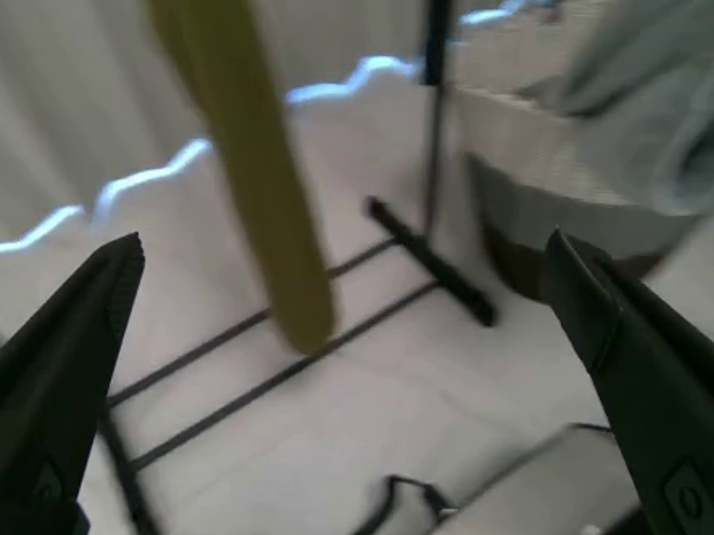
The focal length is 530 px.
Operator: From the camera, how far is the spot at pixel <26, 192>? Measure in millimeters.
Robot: Approximately 1162 mm.
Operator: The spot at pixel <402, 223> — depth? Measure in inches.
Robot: Approximately 46.0 in.
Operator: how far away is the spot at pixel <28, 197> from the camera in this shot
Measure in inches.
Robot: Approximately 46.2 in.
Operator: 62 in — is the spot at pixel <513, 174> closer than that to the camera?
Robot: Yep.
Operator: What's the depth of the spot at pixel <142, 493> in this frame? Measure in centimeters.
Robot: Approximately 84.3 cm.
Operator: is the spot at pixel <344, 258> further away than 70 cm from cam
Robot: Yep.
